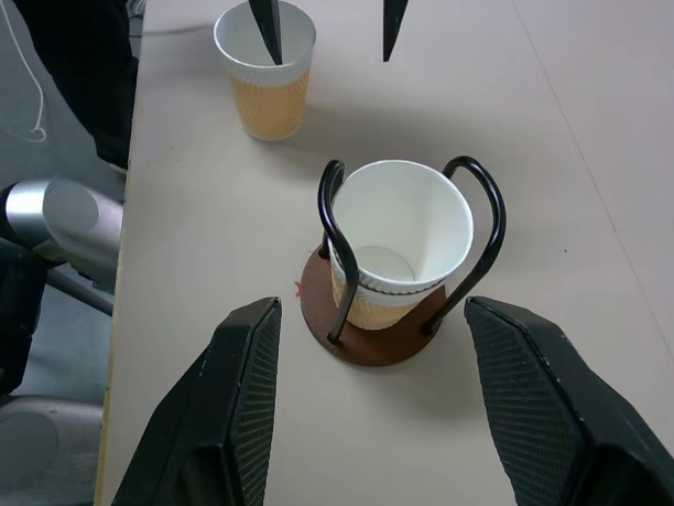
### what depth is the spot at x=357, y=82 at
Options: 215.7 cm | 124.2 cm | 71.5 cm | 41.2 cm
41.2 cm

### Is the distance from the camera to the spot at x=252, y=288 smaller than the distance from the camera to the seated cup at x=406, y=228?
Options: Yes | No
No

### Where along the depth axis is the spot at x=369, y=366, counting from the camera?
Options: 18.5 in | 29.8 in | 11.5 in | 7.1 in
11.5 in

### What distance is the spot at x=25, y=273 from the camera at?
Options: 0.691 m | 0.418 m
0.418 m

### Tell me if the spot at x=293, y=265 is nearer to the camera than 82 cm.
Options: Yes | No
Yes

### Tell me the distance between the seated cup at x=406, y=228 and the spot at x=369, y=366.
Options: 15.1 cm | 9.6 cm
9.6 cm

